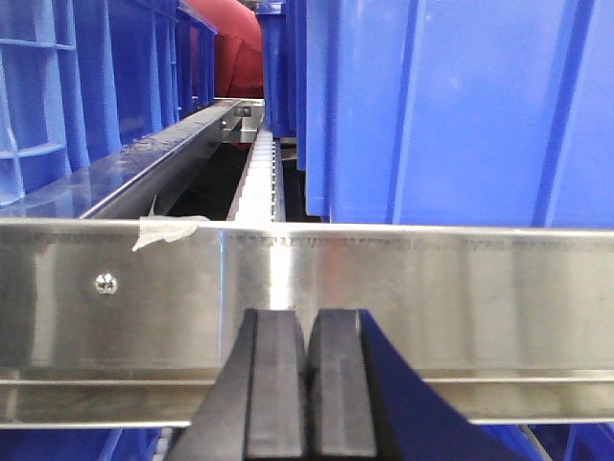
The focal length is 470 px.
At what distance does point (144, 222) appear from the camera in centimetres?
19.4

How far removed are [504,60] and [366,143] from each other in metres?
0.067

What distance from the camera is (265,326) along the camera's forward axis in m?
0.099

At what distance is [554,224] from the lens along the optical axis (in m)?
0.228

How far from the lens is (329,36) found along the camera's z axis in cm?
22.9

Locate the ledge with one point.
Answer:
(481, 289)

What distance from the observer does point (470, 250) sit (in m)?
0.219

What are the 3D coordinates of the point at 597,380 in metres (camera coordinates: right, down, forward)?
(0.138, 0.079, 0.228)

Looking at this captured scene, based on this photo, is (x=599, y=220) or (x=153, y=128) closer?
(x=599, y=220)

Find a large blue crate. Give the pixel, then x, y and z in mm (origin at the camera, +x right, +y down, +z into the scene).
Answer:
(460, 105), at (66, -47, 205)

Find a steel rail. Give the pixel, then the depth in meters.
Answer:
(162, 163), 0.355 meters

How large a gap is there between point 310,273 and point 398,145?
0.071m

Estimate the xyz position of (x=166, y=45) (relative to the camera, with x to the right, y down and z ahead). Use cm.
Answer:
(-15.1, -18.3, 51.7)

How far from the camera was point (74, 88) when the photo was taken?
0.913ft

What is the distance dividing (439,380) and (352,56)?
0.153 metres

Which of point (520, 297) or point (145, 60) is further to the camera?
point (145, 60)

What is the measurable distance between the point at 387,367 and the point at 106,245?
147mm

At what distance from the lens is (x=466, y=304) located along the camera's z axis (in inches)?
8.46

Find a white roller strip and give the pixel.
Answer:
(258, 178)

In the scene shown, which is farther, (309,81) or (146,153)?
(146,153)

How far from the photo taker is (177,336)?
0.205 m
